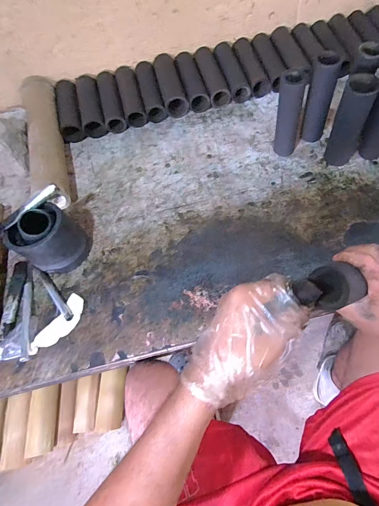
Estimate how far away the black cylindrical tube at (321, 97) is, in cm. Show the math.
Edge pixels: (330, 51), (309, 142)
True size ≈ 19.6 cm
Size in the image = sqrt((330 - 309)^2 + (142 - 51)^2) = 93 px
Focal length ≈ 280 px
Depth = focal length * true size / size in the image = 280 * 19.6 / 93 = 59.0 cm
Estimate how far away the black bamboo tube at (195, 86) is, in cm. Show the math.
Edge pixels: (182, 52), (203, 112)
True size ≈ 16.7 cm
Size in the image = sqrt((203 - 182)^2 + (112 - 52)^2) = 64 px
Depth = focal length * true size / size in the image = 280 * 16.7 / 64 = 73.1 cm
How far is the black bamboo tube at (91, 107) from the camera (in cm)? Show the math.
Edge pixels: (82, 76), (97, 138)
True size ≈ 16.7 cm
Size in the image = sqrt((97 - 82)^2 + (138 - 76)^2) = 64 px
Depth = focal length * true size / size in the image = 280 * 16.7 / 64 = 73.1 cm
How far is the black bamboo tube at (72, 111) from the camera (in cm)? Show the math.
Edge pixels: (61, 80), (76, 143)
True size ≈ 17.0 cm
Size in the image = sqrt((76 - 61)^2 + (143 - 80)^2) = 65 px
Depth = focal length * true size / size in the image = 280 * 17.0 / 65 = 73.2 cm
